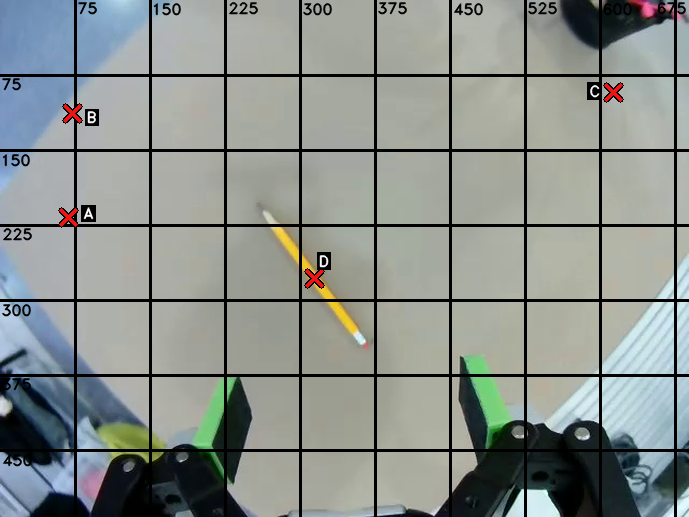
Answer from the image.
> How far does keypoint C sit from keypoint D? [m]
0.395 meters.
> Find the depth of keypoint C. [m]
0.343 meters.
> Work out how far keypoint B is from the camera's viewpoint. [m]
0.303 meters.
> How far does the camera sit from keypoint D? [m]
0.339 meters.
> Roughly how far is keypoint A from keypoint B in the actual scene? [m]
0.106 meters.
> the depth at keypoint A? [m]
0.317 meters.
